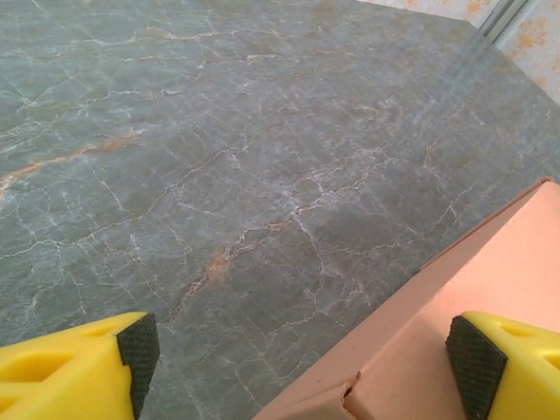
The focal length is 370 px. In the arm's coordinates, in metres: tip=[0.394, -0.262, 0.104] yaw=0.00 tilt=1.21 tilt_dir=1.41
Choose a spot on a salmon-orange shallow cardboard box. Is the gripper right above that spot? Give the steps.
Salmon-orange shallow cardboard box: pixel (530, 267)
Where the gripper would land: (224, 408)
Error right in the image ≈ 0.079 m
Error up in the image ≈ 0.029 m
Image right, in the arm's axes = (cos(yaw), sin(yaw)) = (cos(0.00), sin(0.00)) = (1.000, 0.000)
Image up, in the arm's axes = (-sin(yaw), cos(yaw)) = (0.000, 1.000)
Move = error right · image right + error up · image up = 0.079 · (1.000, 0.000) + 0.029 · (0.000, 1.000) = (0.079, 0.029) m
Goal = tip + move = (0.394, -0.262) + (0.079, 0.029) = (0.473, -0.233) m
Distance to move = √(0.079² + 0.029²) = 0.084 m
Lined up (within 0.02 m)? 0.084 ≥ 0.02, so no
